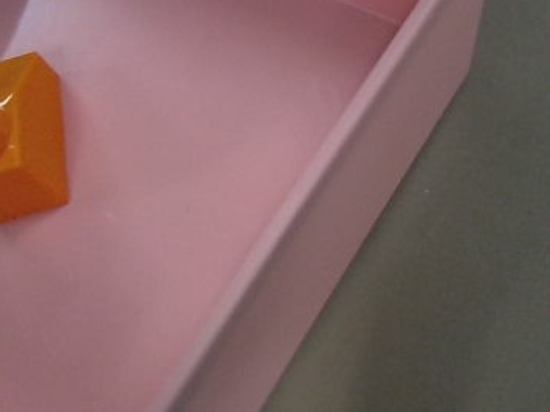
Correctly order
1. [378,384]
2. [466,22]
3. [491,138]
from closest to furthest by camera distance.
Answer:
[466,22] < [378,384] < [491,138]

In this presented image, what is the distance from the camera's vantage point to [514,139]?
266 mm

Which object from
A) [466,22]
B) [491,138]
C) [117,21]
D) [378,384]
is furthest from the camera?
[117,21]

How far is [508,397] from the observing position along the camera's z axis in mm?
237

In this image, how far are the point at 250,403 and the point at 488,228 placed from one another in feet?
0.335

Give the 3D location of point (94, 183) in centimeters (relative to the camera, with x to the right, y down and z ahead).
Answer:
(-7.2, -0.9, 29.5)

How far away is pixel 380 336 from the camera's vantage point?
25.2 cm

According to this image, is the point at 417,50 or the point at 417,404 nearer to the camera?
the point at 417,50

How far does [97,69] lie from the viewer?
316 mm

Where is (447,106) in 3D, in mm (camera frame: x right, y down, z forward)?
(67, -39, 276)

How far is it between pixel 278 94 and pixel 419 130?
6.8 centimetres

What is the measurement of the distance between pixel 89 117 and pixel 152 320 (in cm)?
9.3

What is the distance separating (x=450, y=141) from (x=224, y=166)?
8.9 centimetres

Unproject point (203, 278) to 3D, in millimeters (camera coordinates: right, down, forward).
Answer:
(-26, 26, 271)

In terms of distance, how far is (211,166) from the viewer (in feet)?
0.940

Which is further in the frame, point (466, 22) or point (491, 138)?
point (491, 138)

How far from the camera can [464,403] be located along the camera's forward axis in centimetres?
23.9

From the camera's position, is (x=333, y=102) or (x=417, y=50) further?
(x=333, y=102)

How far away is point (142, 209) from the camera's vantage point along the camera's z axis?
28.6 cm

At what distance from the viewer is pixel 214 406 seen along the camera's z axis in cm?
19.2

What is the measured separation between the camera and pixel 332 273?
0.239 m

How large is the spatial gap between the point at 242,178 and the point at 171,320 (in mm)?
59

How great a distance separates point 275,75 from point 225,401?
5.60 inches
